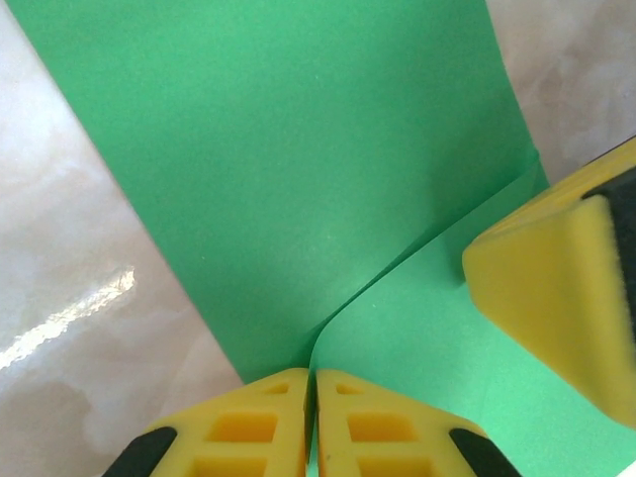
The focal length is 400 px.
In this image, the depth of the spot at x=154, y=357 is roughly 8cm.
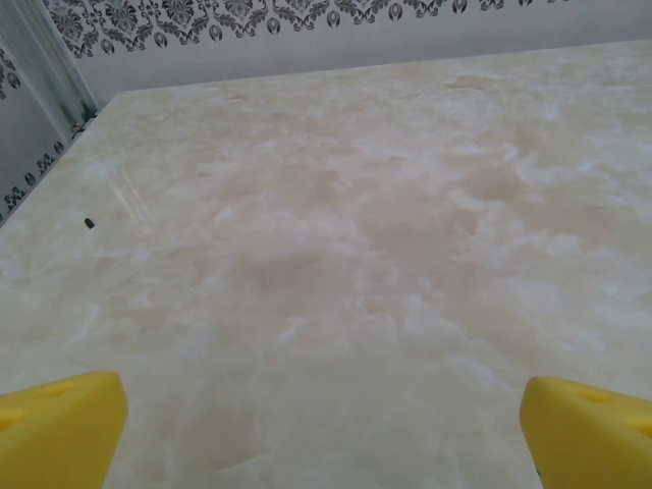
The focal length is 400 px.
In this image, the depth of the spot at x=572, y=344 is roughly 18cm.
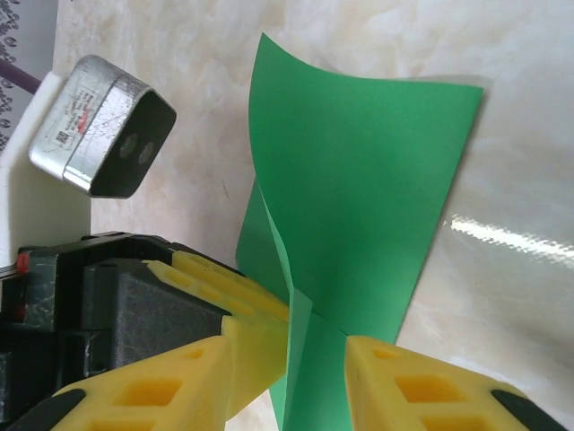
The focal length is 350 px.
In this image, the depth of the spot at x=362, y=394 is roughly 7cm.
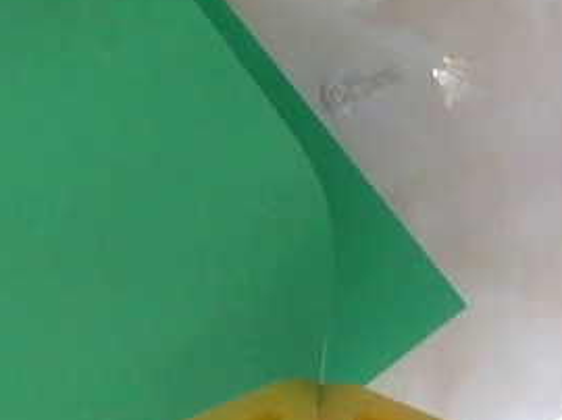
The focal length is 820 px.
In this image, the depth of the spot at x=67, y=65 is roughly 14cm.
